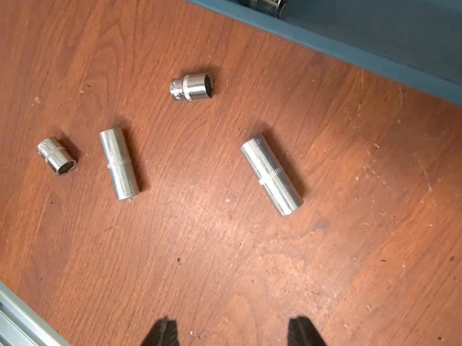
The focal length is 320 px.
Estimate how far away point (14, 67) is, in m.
0.257
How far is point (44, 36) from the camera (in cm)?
24.3
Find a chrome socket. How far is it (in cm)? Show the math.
Position in the image: (50, 150)
Opposite edges: (43, 140), (69, 171)
Apparent span = √((69 − 43)² + (171 − 140)²) = 40 px
True span ≈ 3.0 cm
Distance = focal length × true span ÷ apparent span = 320 × 3.0 ÷ 40 = 24.0 cm
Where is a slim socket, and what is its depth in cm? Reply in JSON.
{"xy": [116, 152], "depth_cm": 22.2}
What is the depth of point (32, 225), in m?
0.272
